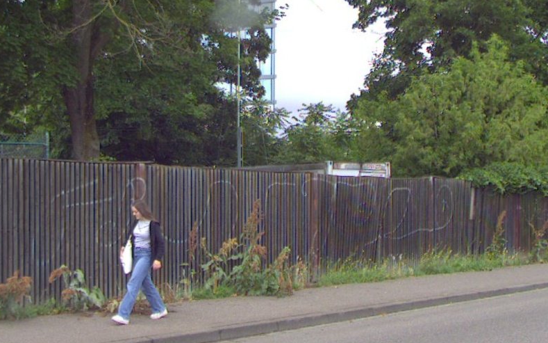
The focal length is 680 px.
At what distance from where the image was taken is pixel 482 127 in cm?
2364

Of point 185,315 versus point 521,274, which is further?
point 521,274

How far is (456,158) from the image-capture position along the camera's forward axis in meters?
22.4

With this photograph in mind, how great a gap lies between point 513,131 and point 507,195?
15.3 ft

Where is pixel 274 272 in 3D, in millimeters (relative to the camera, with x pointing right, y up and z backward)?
(-10, -1658, -11735)

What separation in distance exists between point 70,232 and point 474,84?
15690 mm

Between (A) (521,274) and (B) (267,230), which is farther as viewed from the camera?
(A) (521,274)

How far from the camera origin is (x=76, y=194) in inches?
380

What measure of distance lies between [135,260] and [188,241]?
7.31ft

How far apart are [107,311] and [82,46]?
12344 mm

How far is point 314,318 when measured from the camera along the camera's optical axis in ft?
30.7

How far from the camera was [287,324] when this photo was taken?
8.92m

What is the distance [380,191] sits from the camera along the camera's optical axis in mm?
14834

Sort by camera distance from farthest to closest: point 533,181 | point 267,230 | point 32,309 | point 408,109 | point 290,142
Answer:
1. point 290,142
2. point 408,109
3. point 533,181
4. point 267,230
5. point 32,309

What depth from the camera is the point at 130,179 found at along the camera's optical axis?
10293 millimetres

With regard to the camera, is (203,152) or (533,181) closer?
(533,181)

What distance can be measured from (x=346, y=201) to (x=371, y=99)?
12934 millimetres

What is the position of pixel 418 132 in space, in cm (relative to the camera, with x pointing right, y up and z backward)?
(471, 122, -2373)

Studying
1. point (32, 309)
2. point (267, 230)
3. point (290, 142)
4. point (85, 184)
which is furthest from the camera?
point (290, 142)

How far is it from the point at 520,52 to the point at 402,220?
13.2 meters

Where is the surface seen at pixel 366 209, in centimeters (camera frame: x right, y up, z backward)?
(184, -75, -1439)

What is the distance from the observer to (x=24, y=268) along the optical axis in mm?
9018

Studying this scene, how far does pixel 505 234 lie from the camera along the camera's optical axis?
18.9 meters
